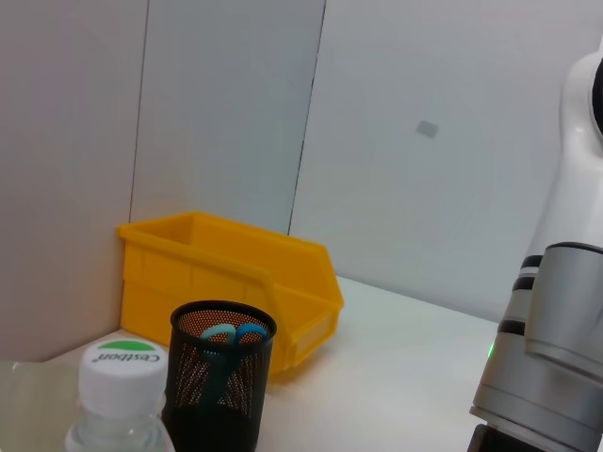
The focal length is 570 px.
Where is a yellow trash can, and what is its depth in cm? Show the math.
Position in the image: (187, 258)
Opposite edges: (124, 262), (337, 320)
Span in the image = √((337 - 124)² + (320 - 262)²) = 221 px
Actual span ≈ 23.8 cm
Depth = focal length · actual span / span in the image = 570 · 23.8 / 221 = 61.4 cm
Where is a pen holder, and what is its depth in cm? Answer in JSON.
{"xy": [217, 377], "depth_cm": 42.0}
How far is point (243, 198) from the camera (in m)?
0.823
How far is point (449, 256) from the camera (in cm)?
88.7
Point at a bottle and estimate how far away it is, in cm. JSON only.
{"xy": [122, 372], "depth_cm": 20.6}
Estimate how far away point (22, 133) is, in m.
0.472
